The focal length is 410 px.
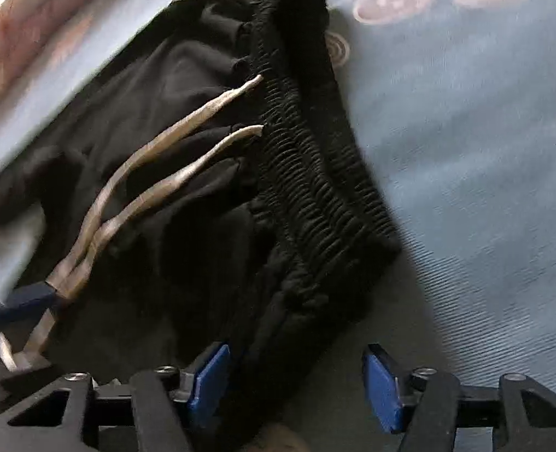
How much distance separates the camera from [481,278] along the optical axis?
0.459 feet

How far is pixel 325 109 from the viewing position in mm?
212

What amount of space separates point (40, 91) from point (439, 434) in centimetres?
80.5

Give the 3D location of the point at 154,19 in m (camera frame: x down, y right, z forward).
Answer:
(-0.210, -0.126, 0.364)

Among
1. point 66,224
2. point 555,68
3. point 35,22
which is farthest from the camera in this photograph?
point 35,22

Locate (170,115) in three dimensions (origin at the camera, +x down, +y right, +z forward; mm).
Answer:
(-79, -77, 279)

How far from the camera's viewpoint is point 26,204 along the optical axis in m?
0.438

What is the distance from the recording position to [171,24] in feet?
1.141

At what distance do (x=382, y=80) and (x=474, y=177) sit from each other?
81 millimetres

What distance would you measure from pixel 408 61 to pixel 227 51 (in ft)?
0.460

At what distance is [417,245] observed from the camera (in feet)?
0.523

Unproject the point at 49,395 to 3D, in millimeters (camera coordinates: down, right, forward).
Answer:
(35, -51, 74)

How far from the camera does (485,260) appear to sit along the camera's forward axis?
0.142m

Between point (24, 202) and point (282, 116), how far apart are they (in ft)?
1.280

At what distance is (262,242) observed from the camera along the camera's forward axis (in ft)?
0.601

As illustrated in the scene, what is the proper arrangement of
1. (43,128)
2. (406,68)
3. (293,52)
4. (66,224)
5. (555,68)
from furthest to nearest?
(43,128)
(66,224)
(293,52)
(406,68)
(555,68)

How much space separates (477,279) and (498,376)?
3.8cm

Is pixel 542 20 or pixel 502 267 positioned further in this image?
pixel 542 20

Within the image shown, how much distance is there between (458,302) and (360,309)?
1.63 inches

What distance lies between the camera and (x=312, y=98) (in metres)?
0.218

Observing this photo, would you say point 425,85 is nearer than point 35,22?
Yes

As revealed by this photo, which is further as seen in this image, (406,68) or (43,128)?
(43,128)

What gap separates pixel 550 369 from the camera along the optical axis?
0.111 meters
